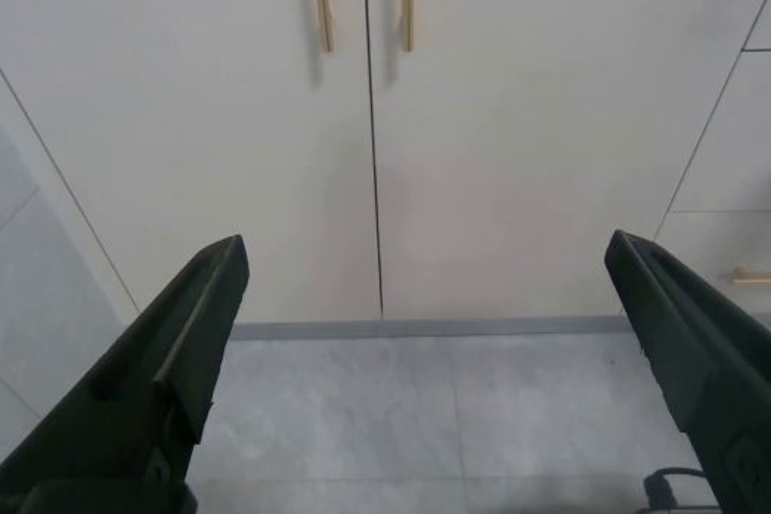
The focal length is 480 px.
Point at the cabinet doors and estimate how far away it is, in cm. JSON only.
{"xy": [514, 148], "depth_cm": 62.4}
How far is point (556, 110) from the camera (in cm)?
58.7
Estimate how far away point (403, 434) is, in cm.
84.6
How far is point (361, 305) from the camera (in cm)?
83.4
